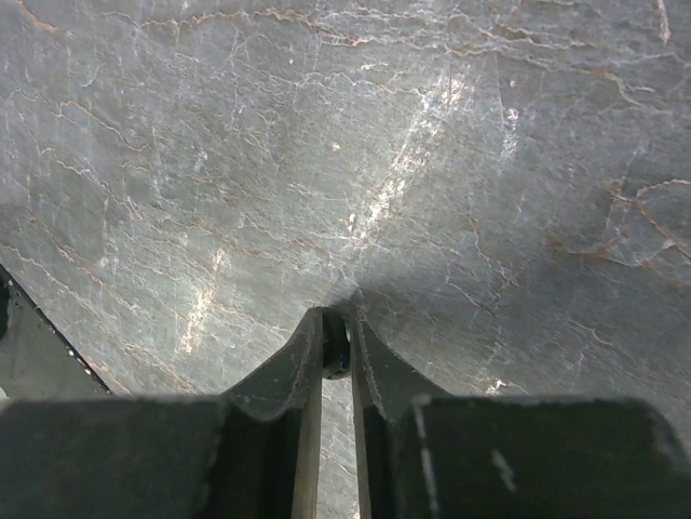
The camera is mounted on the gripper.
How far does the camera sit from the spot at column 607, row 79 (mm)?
roughly 104 mm

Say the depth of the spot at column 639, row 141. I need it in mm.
roughly 104 mm

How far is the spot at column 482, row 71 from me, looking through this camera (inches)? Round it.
roughly 5 in

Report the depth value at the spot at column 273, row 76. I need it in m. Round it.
roughly 0.15 m

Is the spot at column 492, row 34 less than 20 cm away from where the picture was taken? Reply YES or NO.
YES

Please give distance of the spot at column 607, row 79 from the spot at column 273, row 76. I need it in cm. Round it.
roughly 10 cm

